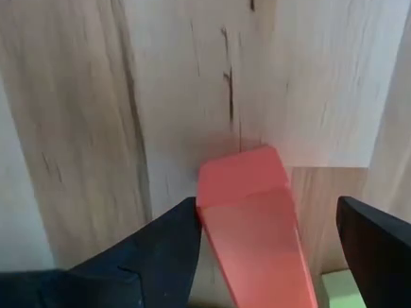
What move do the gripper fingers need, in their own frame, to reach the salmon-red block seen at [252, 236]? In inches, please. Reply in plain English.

The move that takes the tool tip to the salmon-red block seen at [252, 236], in its own frame, is 0.3 in left, 0.1 in down and 0.5 in back.

